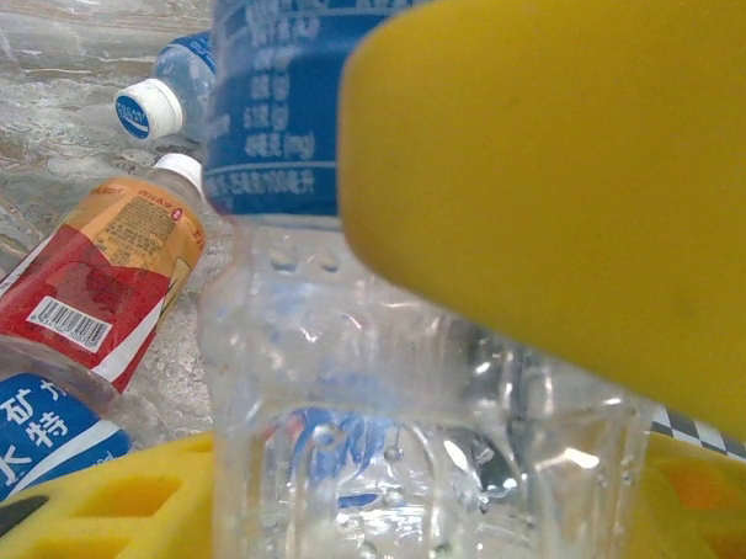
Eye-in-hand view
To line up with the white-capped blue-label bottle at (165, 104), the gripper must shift left.
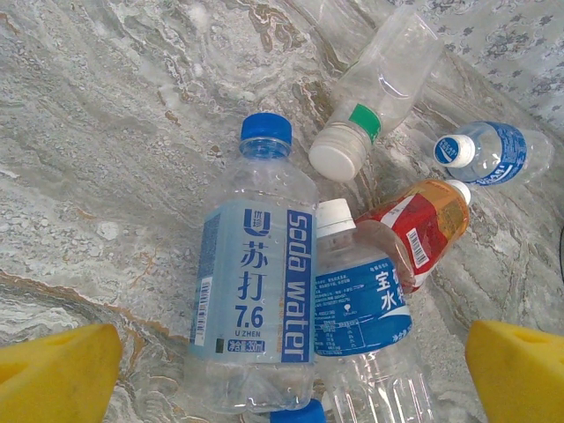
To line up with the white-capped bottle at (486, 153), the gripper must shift right.
